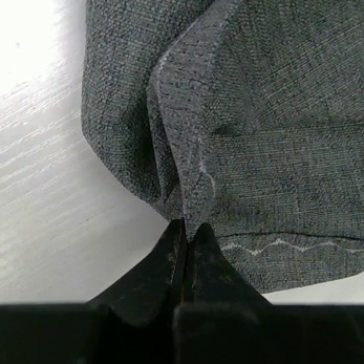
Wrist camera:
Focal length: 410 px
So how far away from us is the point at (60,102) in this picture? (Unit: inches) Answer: ~5.8 inches
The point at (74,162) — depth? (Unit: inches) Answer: ~6.1 inches
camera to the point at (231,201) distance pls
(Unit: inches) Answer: ~6.2 inches
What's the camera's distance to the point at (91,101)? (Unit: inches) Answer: ~5.4 inches
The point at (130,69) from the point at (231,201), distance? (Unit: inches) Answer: ~2.4 inches
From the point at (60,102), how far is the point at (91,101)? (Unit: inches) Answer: ~0.6 inches
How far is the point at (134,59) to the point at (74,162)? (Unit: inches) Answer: ~1.8 inches
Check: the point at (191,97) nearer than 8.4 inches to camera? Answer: Yes
